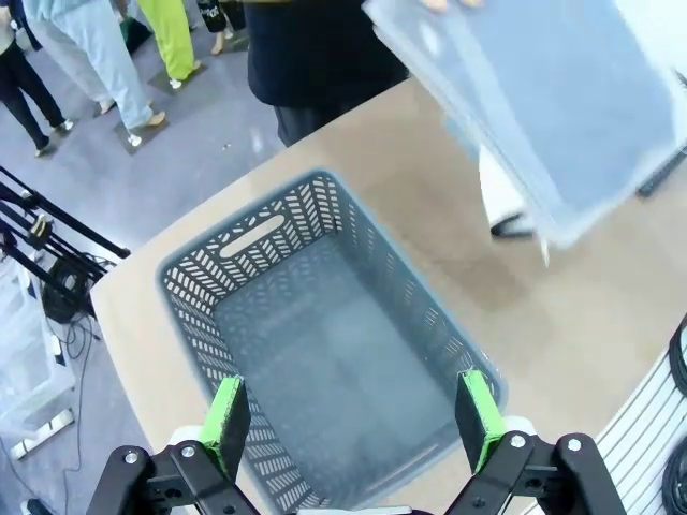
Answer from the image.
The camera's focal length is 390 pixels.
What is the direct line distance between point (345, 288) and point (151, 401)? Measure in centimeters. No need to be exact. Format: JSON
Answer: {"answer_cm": 30}
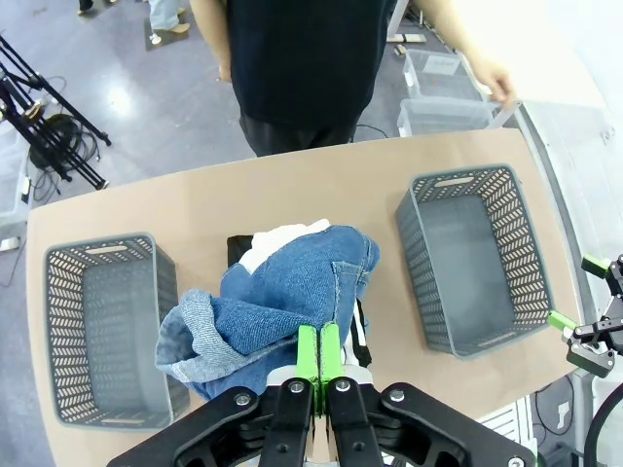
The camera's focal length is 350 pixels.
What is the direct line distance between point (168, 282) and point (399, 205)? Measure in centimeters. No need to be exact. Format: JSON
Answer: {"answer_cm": 43}
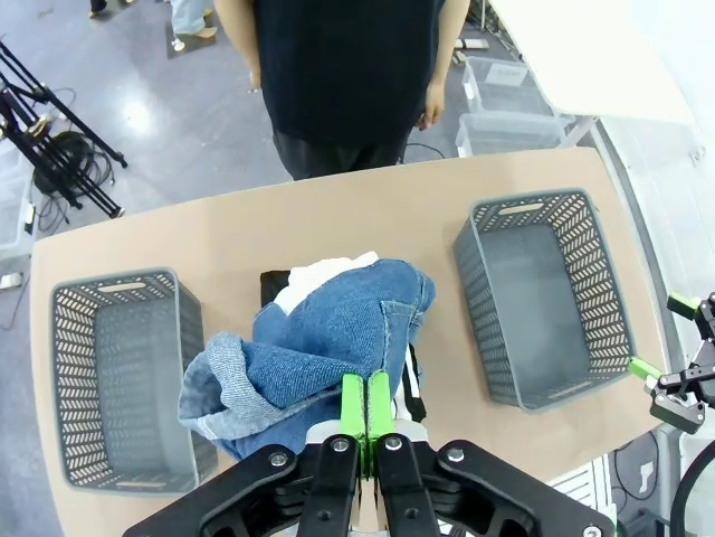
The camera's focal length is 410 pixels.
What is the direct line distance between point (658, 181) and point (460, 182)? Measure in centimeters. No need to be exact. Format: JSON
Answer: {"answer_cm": 152}
